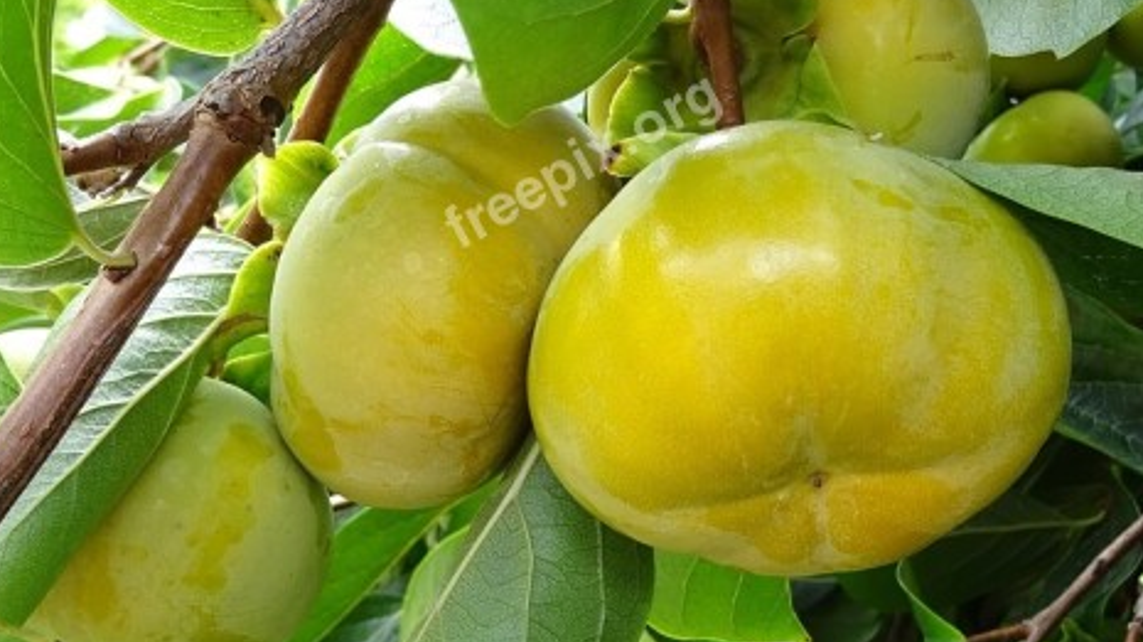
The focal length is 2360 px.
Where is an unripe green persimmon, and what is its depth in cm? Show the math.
Position in the image: (800, 355)
Endpoints: (529, 375), (1065, 330)
Span in the image = √((1065 - 529)² + (375 - 330)²) = 538 px
True span ≈ 7.3 cm
Distance from the camera = focal length × true span / span in the image = 2360 × 7.3 / 538 = 32.0 cm
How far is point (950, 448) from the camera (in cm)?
32.6
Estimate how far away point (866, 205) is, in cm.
31.9
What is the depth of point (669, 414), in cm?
31.8
